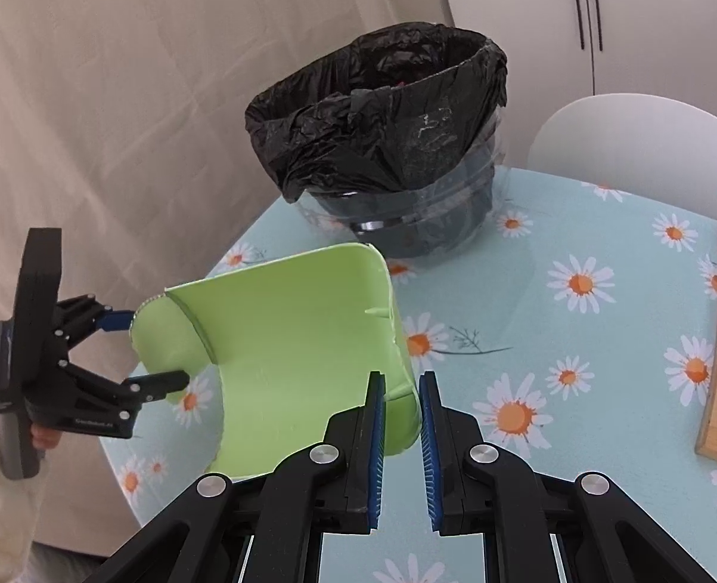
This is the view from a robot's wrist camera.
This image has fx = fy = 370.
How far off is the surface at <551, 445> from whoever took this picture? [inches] Around 9 inches.
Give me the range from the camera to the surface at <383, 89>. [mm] Around 207 millimetres.
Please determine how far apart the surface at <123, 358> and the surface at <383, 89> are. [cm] Around 68 centimetres.
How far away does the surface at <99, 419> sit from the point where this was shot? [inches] Around 7 inches.
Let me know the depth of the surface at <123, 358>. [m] Around 0.61 metres.
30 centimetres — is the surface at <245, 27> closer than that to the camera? Nope.
